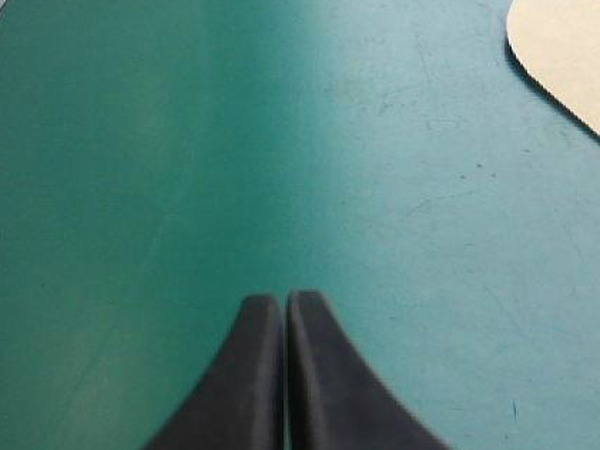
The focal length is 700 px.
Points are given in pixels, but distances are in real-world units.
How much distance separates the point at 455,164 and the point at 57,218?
0.23m

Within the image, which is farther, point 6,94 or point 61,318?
point 6,94

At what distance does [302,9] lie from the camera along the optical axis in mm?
543

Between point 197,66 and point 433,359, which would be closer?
point 433,359

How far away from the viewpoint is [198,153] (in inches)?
16.99

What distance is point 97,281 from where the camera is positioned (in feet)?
1.21

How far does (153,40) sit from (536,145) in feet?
0.98

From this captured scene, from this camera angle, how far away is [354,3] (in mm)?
540

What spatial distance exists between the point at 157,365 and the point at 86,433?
4.1cm

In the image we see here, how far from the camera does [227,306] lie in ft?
1.14

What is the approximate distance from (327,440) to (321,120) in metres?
0.38

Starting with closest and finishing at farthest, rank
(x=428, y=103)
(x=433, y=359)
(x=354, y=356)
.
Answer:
(x=354, y=356), (x=433, y=359), (x=428, y=103)

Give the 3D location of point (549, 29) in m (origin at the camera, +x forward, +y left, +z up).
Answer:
(0.482, -0.171, 0.135)

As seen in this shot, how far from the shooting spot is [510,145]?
1.329ft

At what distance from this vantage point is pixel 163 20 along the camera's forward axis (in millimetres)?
556

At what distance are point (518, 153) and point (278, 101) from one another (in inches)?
6.10

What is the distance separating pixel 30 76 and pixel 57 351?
261 mm

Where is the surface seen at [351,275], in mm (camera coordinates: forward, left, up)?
(351, -25, -25)

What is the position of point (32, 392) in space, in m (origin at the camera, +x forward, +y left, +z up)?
(0.326, 0.121, -0.075)

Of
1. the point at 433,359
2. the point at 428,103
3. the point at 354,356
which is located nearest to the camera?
the point at 354,356

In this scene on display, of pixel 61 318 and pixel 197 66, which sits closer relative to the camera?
pixel 61 318

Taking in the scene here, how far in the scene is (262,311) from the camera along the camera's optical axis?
11.0 cm

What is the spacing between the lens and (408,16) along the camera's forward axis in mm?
517
